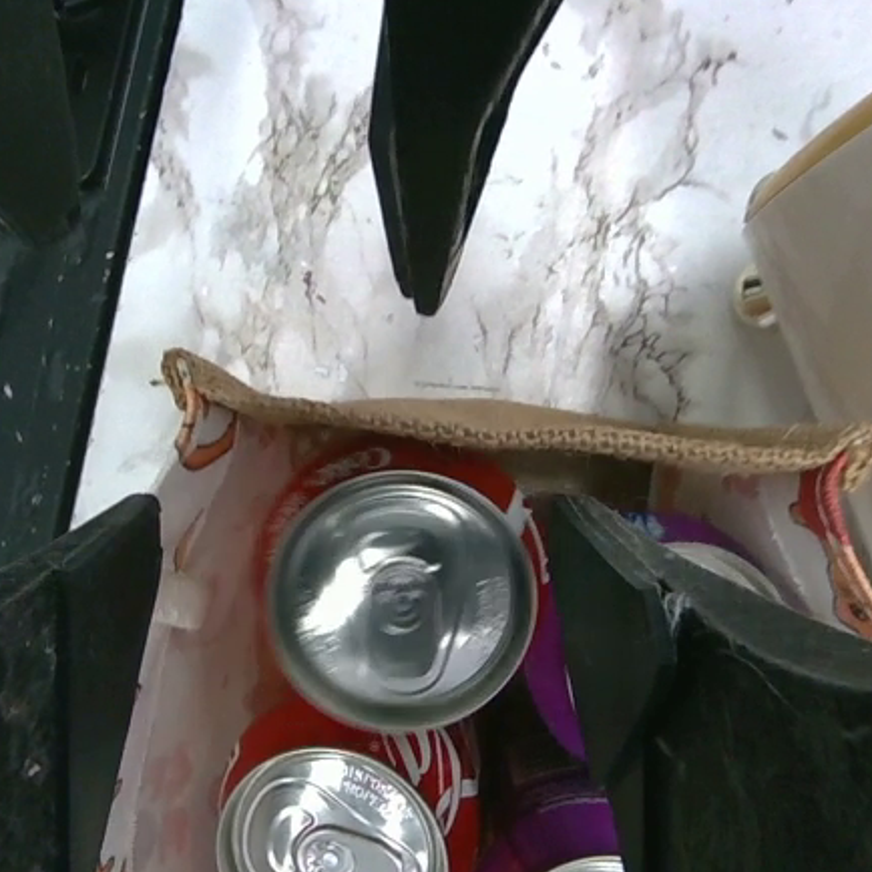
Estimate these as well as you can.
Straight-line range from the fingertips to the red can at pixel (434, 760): 6.9 centimetres.
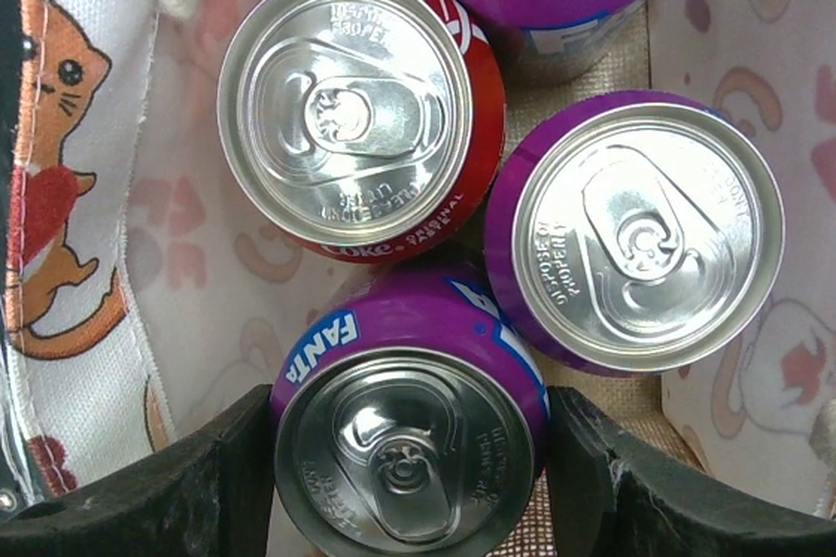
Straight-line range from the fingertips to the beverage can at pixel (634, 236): 6.6 centimetres.
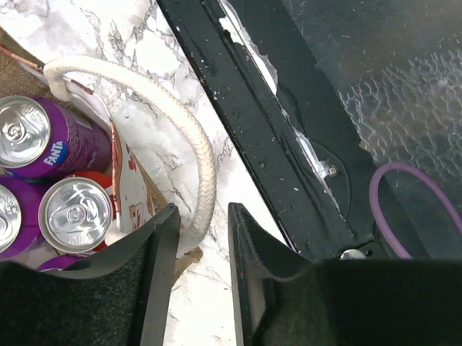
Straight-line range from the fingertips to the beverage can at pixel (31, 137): 15.3 centimetres.
